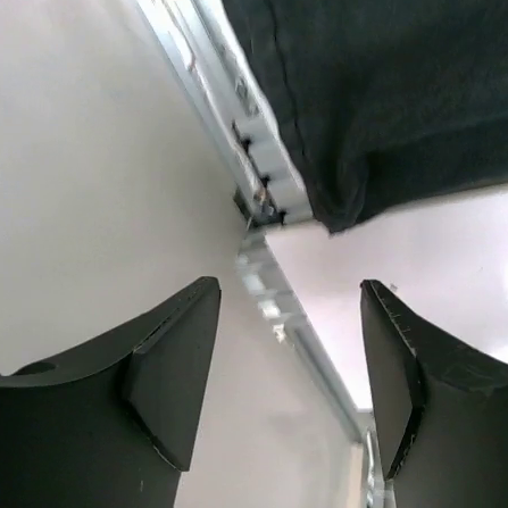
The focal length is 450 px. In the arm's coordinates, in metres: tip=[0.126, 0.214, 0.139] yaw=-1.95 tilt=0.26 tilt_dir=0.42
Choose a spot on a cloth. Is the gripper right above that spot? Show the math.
Cloth: at (417, 81)
Going straight down, the gripper lands at: (345, 117)
Error right in the image ≈ 0.035 m
Error up in the image ≈ 0.022 m
Image right, in the arm's axes = (cos(yaw), sin(yaw)) = (cos(-1.95), sin(-1.95)) = (-0.370, -0.929)
Image up, in the arm's axes = (-sin(yaw), cos(yaw)) = (0.929, -0.370)
Move = error right * image right + error up * image up = 0.035 * (-0.370, -0.929) + 0.022 * (0.929, -0.370) = (0.007, -0.041) m
Target = tip + move = (0.126, 0.214) + (0.007, -0.041) = (0.133, 0.173) m
Length of the move = sqrt(0.007^2 + (-0.041)^2) = 0.042 m
Lined up (within 0.02 m)? 0.042 >= 0.02, so no
